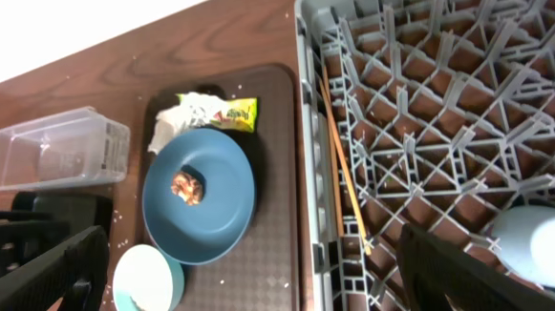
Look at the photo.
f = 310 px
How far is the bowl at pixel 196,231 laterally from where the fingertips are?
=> Just about 3.8in to the left.
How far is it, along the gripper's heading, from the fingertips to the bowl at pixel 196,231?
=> Roughly 12.7in ahead of the tips.
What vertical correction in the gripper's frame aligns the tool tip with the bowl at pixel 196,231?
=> The gripper should go 10.9in down.
